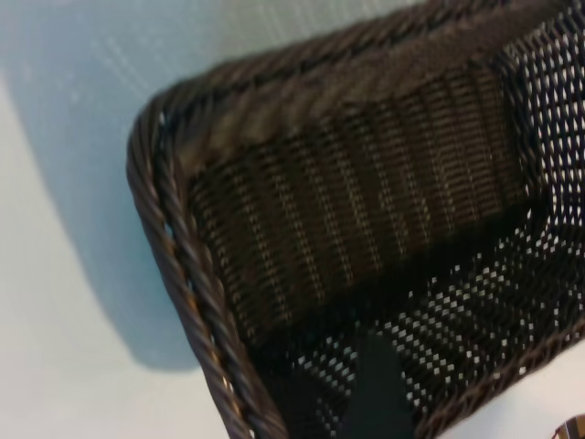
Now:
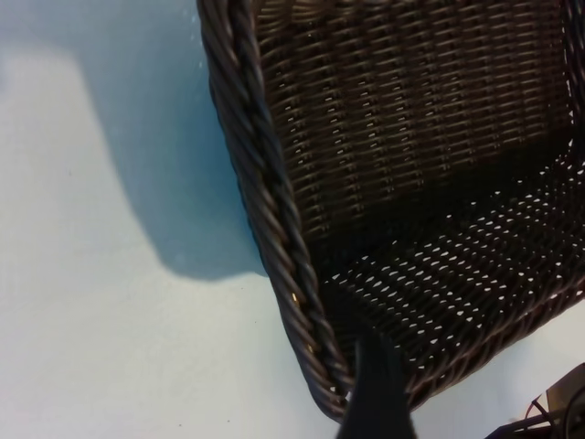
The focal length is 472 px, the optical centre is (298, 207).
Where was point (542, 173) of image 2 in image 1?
[502, 246]
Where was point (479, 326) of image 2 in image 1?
[419, 411]
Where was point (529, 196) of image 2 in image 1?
[487, 270]
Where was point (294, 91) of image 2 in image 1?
[249, 200]
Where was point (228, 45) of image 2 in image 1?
[154, 204]
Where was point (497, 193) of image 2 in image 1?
[457, 268]
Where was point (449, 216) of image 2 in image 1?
[410, 293]
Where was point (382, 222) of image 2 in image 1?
[344, 306]
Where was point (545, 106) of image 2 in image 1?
[497, 185]
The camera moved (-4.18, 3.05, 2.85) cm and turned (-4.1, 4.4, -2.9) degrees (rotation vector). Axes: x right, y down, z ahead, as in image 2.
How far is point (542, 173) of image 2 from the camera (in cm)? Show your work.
Match in image 1: (502, 246)
Lens distortion: small
Without the rotation = (502, 246) rotated by (4.1, -4.4, 2.9) degrees = (458, 221)
Shift in x = 458 - 542 = -84 px
Pixels from centre = 458 - 298 = 160 px
Depth = (focal length * move right - pixels from centre * move ahead) / shift = (472 * (-4.18) - 160 * 2.85) / (-84) = (-1972.96 - 456) / (-84) = -2428.96 / (-84) = 28.9 cm
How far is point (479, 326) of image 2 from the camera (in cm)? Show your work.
Match in image 1: (419, 411)
Lens distortion: small
Without the rotation = (419, 411) rotated by (4.1, -4.4, 2.9) degrees = (369, 374)
Shift in x = 369 - 479 = -110 px
Pixels from centre = 369 - 298 = 71 px
Depth = (focal length * move right - pixels from centre * move ahead) / shift = (472 * (-4.18) - 71 * 2.85) / (-110) = (-1972.96 - 202.35) / (-110) = -2175.31 / (-110) = 19.8 cm
